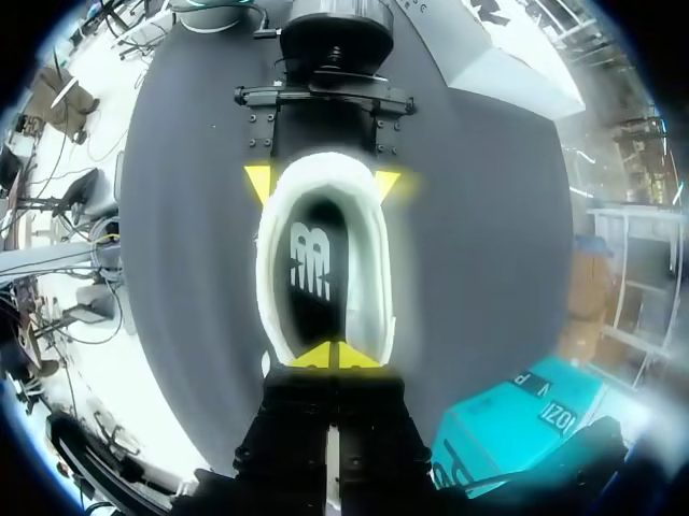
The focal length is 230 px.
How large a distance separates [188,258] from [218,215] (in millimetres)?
53

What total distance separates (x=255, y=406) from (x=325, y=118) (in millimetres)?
322

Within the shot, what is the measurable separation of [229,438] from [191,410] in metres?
0.067

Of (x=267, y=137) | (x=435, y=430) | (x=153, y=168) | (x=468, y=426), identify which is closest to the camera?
(x=267, y=137)

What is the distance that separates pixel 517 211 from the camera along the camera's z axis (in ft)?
0.734

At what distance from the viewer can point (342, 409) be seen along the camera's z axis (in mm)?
70

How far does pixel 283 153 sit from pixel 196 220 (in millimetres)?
105

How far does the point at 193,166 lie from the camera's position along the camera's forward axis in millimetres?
180

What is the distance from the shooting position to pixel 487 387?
0.829 feet

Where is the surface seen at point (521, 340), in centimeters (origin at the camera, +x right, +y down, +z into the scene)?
(28.8, 12.7, 25.1)

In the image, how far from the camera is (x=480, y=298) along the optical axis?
0.229m

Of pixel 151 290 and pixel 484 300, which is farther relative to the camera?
pixel 484 300

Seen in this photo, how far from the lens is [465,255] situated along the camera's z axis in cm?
22.0

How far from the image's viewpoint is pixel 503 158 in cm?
21.4

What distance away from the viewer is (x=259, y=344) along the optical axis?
20.7 cm

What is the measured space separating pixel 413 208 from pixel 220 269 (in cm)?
19.5

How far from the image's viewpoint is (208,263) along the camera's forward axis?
19.3cm

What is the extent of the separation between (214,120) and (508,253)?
0.371 metres

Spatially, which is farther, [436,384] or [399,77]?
[436,384]

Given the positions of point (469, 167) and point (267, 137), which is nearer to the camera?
point (267, 137)

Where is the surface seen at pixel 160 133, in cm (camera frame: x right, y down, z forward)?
(-19.9, -14.2, 16.9)

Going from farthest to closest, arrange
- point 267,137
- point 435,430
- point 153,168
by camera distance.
1. point 435,430
2. point 153,168
3. point 267,137

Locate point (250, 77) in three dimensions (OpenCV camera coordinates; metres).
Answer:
(-0.094, -0.196, 0.174)
